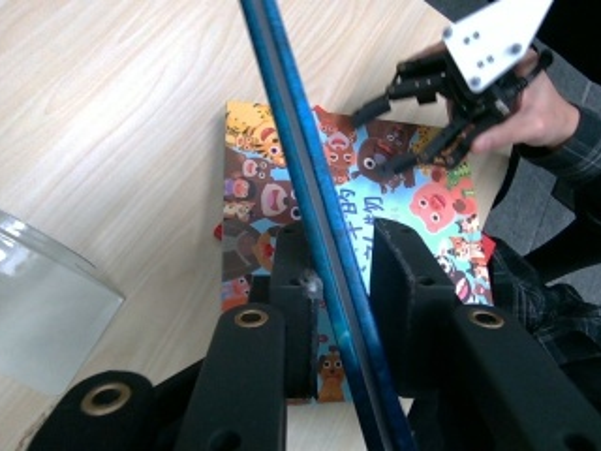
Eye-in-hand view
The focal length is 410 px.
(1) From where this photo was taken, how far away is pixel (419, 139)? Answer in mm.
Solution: Approx. 424 mm
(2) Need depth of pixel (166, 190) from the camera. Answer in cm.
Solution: Approx. 36.8 cm
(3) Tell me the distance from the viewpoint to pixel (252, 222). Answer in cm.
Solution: Approx. 34.9 cm
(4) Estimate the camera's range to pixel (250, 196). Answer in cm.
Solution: Approx. 35.6 cm
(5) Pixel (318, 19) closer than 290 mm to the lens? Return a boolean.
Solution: False
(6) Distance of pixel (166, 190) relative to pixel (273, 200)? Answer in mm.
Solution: Approx. 97 mm
